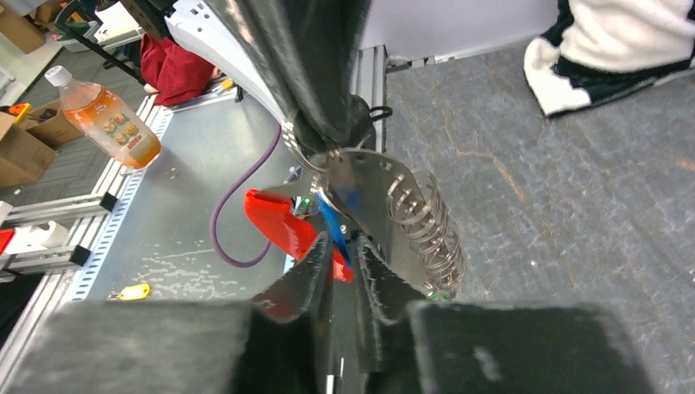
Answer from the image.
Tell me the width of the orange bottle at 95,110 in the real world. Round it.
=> 8 cm
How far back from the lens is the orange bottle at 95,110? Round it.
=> 57 cm
